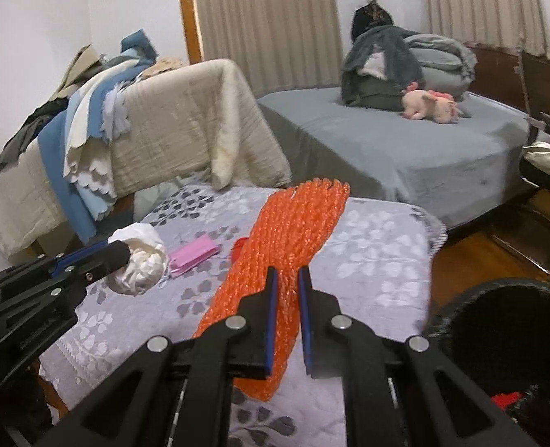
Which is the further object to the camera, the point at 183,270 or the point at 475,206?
the point at 475,206

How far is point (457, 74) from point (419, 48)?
0.881 feet

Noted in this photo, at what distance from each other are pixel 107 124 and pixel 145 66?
0.355 m

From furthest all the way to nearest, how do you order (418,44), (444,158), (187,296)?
1. (418,44)
2. (444,158)
3. (187,296)

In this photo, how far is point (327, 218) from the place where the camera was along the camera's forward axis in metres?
0.136

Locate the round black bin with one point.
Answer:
[532,338]

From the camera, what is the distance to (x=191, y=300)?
0.336 metres

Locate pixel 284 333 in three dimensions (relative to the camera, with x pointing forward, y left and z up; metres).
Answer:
(0.110, -0.004, -0.051)

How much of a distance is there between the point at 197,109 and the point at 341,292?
0.518m

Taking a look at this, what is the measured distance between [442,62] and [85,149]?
1.580 m

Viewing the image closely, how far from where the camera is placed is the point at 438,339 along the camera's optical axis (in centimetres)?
20.2

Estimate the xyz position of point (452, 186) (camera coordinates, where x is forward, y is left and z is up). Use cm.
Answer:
(71.2, -61.6, 12.3)

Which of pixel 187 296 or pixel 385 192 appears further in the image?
pixel 385 192

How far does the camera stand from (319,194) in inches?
5.88

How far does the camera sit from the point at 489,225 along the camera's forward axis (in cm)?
94.9

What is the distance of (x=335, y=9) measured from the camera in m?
1.898

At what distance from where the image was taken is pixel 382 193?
62.4 cm

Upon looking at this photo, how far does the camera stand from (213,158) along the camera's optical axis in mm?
555

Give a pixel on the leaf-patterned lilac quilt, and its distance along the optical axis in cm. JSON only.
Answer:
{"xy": [373, 240], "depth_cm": 36.9}
